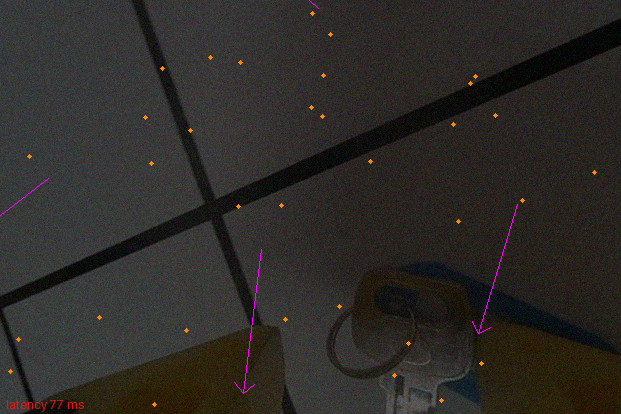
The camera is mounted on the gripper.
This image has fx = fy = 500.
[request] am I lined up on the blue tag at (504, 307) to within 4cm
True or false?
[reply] true
